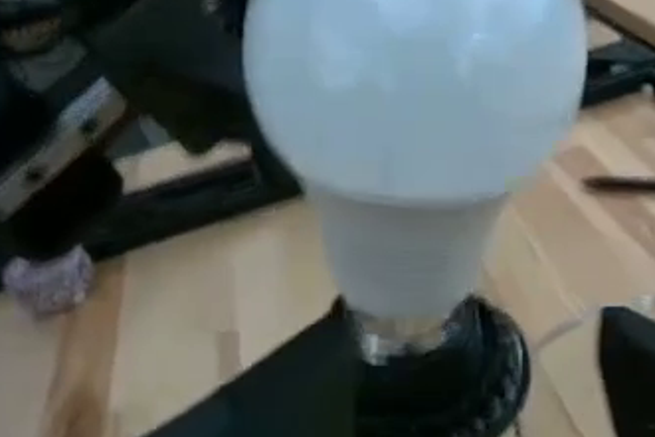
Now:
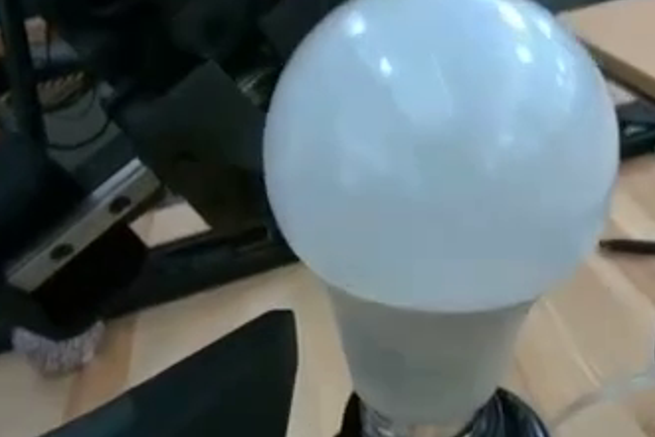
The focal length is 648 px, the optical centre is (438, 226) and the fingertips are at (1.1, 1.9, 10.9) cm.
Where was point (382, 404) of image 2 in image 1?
[366, 303]
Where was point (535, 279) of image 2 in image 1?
[502, 173]
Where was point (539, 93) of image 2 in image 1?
out of view
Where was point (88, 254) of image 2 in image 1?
[63, 178]
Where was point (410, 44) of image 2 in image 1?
out of view
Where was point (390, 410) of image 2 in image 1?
[373, 308]
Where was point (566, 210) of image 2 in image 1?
[535, 109]
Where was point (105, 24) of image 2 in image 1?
out of view
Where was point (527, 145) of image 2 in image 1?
[499, 45]
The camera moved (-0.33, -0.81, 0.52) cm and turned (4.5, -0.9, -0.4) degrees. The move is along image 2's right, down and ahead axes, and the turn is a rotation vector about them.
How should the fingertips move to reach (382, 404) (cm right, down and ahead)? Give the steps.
Same point in image 1: (366, 303)
Lens distortion: small
Corrected for the turn = (366, 303) rotated by (-4.5, 0.9, 0.4) degrees = (375, 355)
Shift in y = 355 - 404 = -49 px
Pixels from centre = 355 - 226 = 129 px
Depth = (focal length * move down - pixels from centre * move ahead) / shift = (648 * (-0.81) - 129 * 0.52) / (-49) = (-524.88 - 67.08) / (-49) = -591.96 / (-49) = 12.1 cm
Right of the camera = (x - centre x) * depth / focal length = (382 - 438) * 12.1 / 648 = -1.0 cm
Down from the camera = (y - centre y) * depth / focal length = (404 - 226) * 12.1 / 648 = 3.3 cm
Offset = (right, down, depth) - fingertips = (-1.0, 3.3, 12.1) - (1.1, 1.9, 10.9) = (-2.1, 1.4, 1.2) cm
Would closing now pinch that exact spot? no
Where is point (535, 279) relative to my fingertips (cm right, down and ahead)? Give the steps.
Same point in image 1: (502, 173)
Lens distortion: small
Corrected for the turn = (502, 173) rotated by (-4.5, 0.9, 0.4) degrees = (512, 224)
Shift in y = 224 - 279 = -55 px
Pixels from centre = 224 - 226 = -2 px
Depth = (focal length * move down - pixels from centre * move ahead) / shift = (648 * (-0.81) - (-2) * 0.52) / (-55) = (-524.88 - (-1.04)) / (-55) = -523.84 / (-55) = 9.5 cm
Right of the camera = (x - centre x) * depth / focal length = (535 - 438) * 9.5 / 648 = 1.4 cm
Down from the camera = (y - centre y) * depth / focal length = (279 - 226) * 9.5 / 648 = 0.8 cm
Offset = (right, down, depth) - fingertips = (1.4, 0.8, 9.5) - (1.1, 1.9, 10.9) = (0.3, -1.1, -1.4) cm
Would closing now pinch that exact spot? maybe
